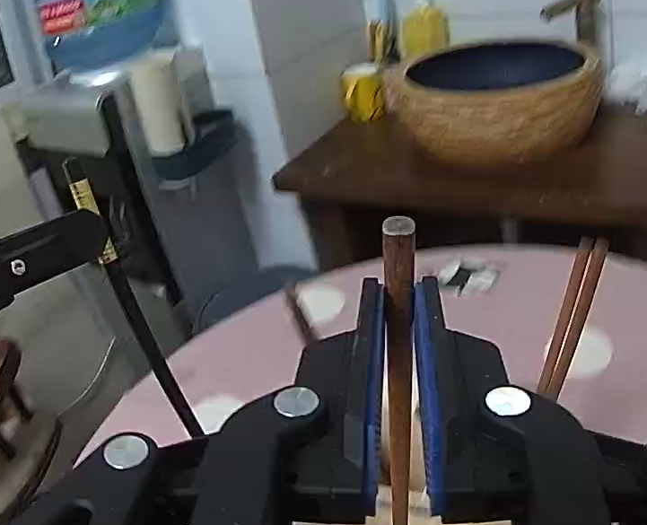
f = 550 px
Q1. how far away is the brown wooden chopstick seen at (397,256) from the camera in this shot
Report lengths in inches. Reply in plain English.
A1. In camera coordinates, the brown wooden chopstick seen at (397,256) has a depth of 4.8 inches.

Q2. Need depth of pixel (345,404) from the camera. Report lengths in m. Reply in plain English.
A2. Relative to the camera, pixel (345,404) sits at a depth of 0.087 metres.

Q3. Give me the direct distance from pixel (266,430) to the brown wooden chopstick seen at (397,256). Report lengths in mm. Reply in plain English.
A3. Measured point to point, pixel (266,430) and the brown wooden chopstick seen at (397,256) are 57 millimetres apart.

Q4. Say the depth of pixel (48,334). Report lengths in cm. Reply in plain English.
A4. The camera sees pixel (48,334) at a depth of 122.9 centimetres.

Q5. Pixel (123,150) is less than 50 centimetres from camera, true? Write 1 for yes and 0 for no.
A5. 0

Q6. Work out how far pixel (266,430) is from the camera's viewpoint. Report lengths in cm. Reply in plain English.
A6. Measured from the camera, pixel (266,430) is 7.8 centimetres away.

